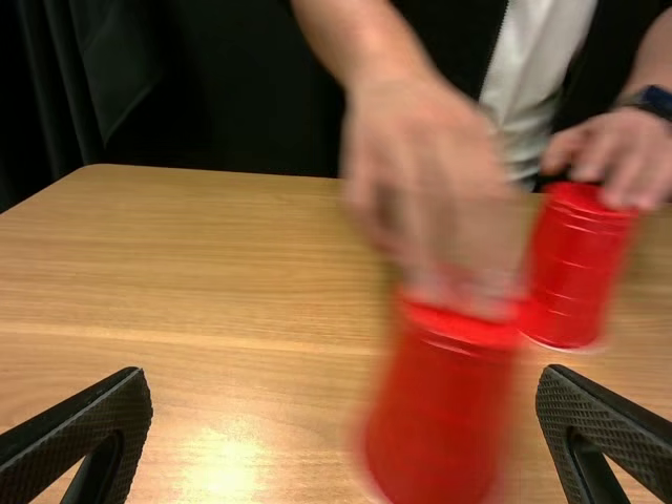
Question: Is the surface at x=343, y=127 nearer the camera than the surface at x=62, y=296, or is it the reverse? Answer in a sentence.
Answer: In the depth comparison of the surface at x=343, y=127 and the surface at x=62, y=296, the closer one is the surface at x=62, y=296.

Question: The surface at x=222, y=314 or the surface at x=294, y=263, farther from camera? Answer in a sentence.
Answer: Between the surface at x=294, y=263 and the surface at x=222, y=314, the one that lies farther from the camera is the surface at x=294, y=263.

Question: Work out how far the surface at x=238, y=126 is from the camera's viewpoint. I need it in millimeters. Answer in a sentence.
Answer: The range from the camera to the surface at x=238, y=126 is 646 mm.

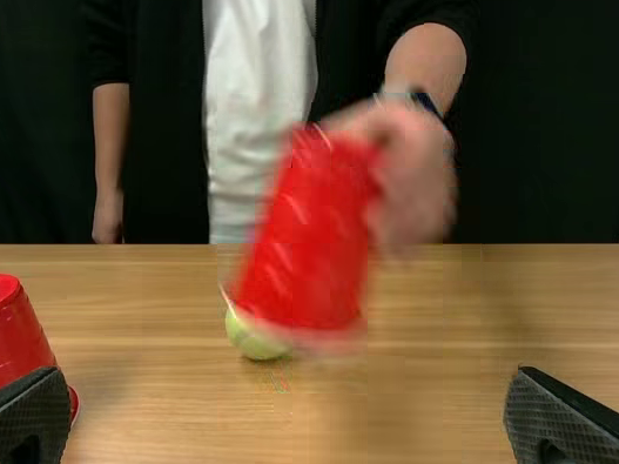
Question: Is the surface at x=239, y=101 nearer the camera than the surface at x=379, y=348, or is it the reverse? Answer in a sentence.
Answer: In the depth comparison of the surface at x=239, y=101 and the surface at x=379, y=348, the closer one is the surface at x=379, y=348.

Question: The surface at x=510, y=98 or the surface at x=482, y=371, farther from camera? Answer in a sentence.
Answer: Between the surface at x=482, y=371 and the surface at x=510, y=98, the one that lies farther from the camera is the surface at x=510, y=98.

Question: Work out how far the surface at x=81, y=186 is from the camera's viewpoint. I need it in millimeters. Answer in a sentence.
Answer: The range from the camera to the surface at x=81, y=186 is 813 mm.

